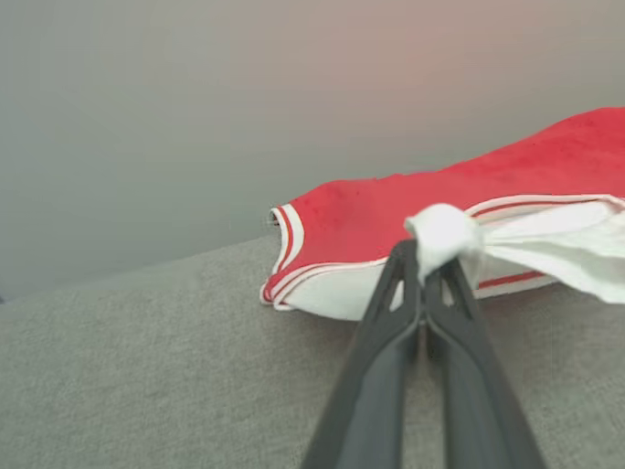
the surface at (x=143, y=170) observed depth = 20 inches
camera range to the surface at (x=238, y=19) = 17 inches
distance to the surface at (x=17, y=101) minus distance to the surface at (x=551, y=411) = 11 inches
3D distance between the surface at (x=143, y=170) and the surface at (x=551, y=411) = 18 inches
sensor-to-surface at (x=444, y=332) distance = 3 inches
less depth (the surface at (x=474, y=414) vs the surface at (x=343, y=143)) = the surface at (x=474, y=414)
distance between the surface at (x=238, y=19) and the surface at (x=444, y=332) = 16 inches
